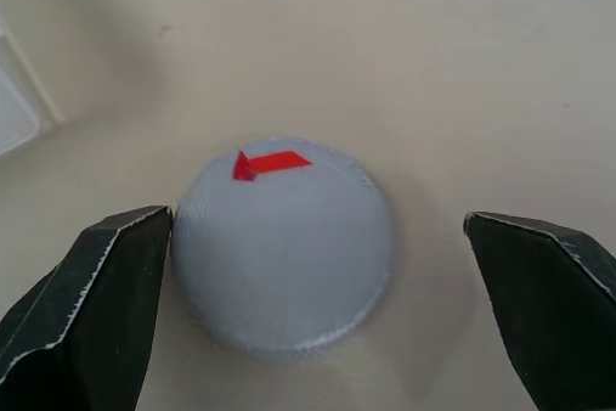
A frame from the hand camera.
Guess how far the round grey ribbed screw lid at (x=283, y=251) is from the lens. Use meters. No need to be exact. Estimated at 0.10 meters.
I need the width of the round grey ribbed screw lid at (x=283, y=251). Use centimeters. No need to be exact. 5 centimeters or so.
